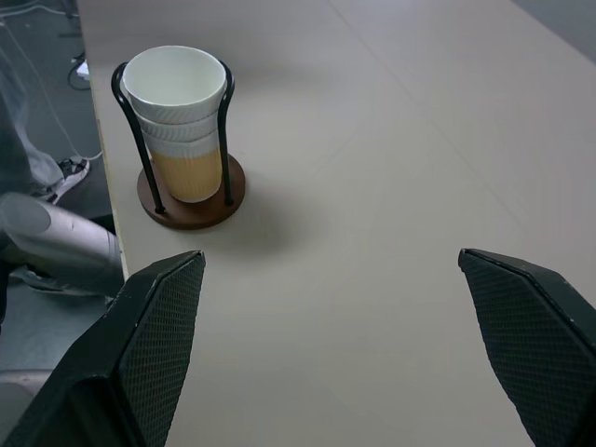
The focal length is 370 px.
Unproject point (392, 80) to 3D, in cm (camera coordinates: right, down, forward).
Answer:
(14.5, -21.0, 53.3)

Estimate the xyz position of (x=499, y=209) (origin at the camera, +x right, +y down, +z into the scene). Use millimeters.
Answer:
(235, -17, 414)

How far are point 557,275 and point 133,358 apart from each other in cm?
8.4

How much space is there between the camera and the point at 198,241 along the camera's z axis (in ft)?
1.125

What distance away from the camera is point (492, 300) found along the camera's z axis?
88 millimetres

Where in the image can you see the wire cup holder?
(213,210)

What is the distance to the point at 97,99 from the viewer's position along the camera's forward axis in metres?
0.434

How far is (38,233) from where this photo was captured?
1.494ft

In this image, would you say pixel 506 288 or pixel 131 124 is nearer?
pixel 506 288

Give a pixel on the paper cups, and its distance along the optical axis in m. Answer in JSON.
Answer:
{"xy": [177, 120], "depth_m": 0.260}

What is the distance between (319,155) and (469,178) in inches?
7.20

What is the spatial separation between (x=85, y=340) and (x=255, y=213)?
1.009ft

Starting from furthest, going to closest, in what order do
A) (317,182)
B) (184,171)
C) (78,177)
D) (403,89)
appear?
1. (78,177)
2. (403,89)
3. (317,182)
4. (184,171)

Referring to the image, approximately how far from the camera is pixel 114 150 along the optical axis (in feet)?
1.285

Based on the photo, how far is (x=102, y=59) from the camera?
47.9cm

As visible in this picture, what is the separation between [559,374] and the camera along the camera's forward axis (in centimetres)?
6.5

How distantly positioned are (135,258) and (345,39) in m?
0.470

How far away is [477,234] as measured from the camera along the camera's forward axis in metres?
0.387

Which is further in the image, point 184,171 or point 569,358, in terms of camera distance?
point 184,171
